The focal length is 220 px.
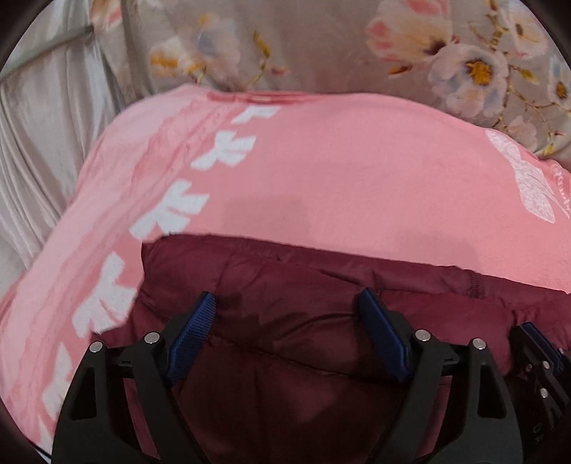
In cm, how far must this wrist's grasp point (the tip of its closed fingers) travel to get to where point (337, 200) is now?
14.3

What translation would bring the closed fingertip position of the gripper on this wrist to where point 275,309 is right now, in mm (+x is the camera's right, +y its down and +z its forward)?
(-5, 4, -26)

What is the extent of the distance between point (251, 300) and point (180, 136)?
0.381 meters

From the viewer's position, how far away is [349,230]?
211 mm

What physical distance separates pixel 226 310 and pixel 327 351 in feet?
0.188

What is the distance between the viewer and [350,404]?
75mm

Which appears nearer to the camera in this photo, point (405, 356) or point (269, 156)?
point (405, 356)

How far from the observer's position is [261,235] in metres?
0.221

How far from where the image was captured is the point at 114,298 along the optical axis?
0.578ft

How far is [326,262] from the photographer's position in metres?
0.128

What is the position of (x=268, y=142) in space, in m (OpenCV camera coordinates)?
(-0.028, -0.144, 0.338)

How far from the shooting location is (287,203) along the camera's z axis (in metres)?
0.247

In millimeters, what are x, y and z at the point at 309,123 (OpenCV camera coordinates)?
(42, -188, 351)

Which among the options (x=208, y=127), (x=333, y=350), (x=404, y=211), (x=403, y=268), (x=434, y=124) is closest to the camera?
(x=333, y=350)

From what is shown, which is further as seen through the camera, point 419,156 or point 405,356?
point 419,156

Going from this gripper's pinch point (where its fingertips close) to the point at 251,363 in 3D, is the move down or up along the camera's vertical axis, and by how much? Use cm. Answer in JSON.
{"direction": "down", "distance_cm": 3.5}

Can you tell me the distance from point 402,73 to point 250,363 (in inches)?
20.16

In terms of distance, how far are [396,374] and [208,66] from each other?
0.613m

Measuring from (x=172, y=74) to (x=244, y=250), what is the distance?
57.8 cm

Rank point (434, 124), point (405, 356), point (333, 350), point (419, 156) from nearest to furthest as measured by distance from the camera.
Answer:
1. point (405, 356)
2. point (333, 350)
3. point (419, 156)
4. point (434, 124)

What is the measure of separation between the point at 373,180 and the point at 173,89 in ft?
1.869

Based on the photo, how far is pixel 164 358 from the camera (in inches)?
2.44

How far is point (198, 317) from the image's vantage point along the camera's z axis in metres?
0.090

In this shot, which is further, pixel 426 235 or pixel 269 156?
pixel 269 156

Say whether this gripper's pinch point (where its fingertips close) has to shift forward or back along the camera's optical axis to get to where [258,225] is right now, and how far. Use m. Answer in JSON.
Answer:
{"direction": "forward", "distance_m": 0.100}

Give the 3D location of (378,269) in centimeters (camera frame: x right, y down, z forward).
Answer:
(5.4, 2.2, 12.0)

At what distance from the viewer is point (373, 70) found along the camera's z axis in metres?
0.331
